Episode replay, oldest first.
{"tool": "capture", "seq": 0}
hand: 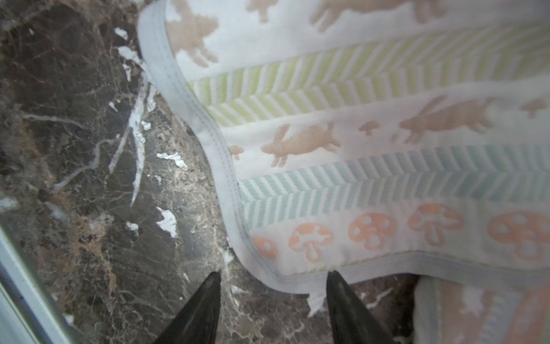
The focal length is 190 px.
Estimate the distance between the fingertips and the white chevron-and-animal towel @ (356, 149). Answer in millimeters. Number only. 88
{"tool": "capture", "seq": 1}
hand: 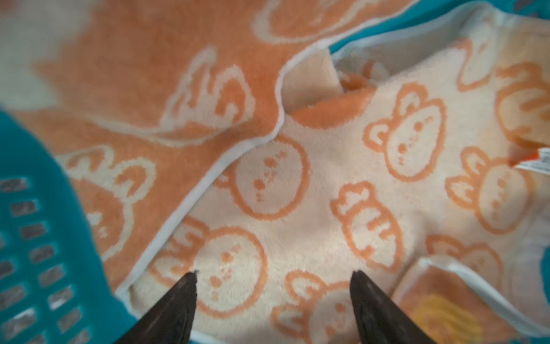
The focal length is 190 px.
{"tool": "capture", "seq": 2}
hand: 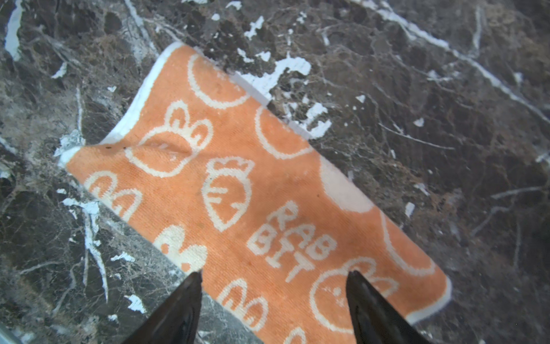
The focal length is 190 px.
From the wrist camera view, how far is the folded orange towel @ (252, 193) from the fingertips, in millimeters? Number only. 62
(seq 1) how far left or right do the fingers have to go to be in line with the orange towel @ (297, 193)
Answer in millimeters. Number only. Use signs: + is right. 15
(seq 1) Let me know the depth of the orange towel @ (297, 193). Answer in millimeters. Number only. 112
